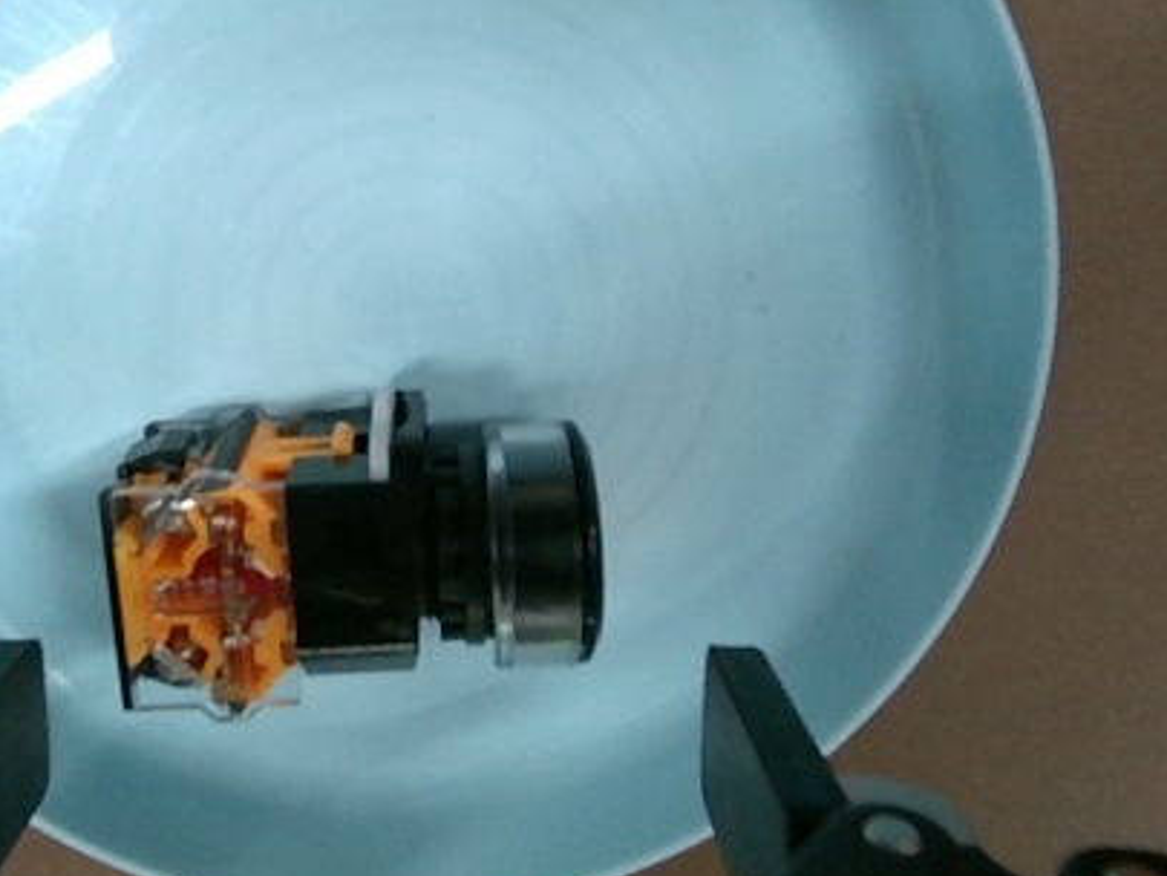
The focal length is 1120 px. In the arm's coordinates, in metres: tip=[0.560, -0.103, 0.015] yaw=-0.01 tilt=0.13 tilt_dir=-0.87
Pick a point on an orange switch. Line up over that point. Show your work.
Orange switch: pixel (350, 560)
Spot straight below the gripper: (371, 644)
Offset right in the image ≈ -0.003 m
Offset up in the image ≈ 0.028 m
Image right, in the arm's axes = (cos(yaw), sin(yaw)) = (cos(-0.01), sin(-0.01)) = (1.000, -0.010)
Image up, in the arm's axes = (-sin(yaw), cos(yaw)) = (0.010, 1.000)
Move = offset right * image right + offset up * image up = -0.003 * (1.000, -0.010) + 0.028 * (0.010, 1.000) = (-0.003, 0.028) m
Goal = tip + move = (0.560, -0.103) + (-0.003, 0.028) = (0.557, -0.075) m
Length of the move = sqrt((-0.003)^2 + 0.028^2) = 0.028 m
Already lined up (within 0.02 m)? 0.028 >= 0.02, so no
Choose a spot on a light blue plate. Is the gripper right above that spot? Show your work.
Light blue plate: pixel (378, 12)
Spot straight below the gripper: (371, 644)
Offset right in the image ≈ 0.003 m
Offset up in the image ≈ 0.100 m
Image right, in the arm's axes = (cos(yaw), sin(yaw)) = (cos(-0.01), sin(-0.01)) = (1.000, -0.010)
Image up, in the arm's axes = (-sin(yaw), cos(yaw)) = (0.010, 1.000)
Move = offset right * image right + offset up * image up = 0.003 * (1.000, -0.010) + 0.100 * (0.010, 1.000) = (0.004, 0.100) m
Goal = tip + move = (0.560, -0.103) + (0.004, 0.100) = (0.564, -0.003) m
Length of the move = sqrt(0.004^2 + 0.100^2) = 0.100 m
Lined up (within 0.02 m)? 0.100 >= 0.02, so no
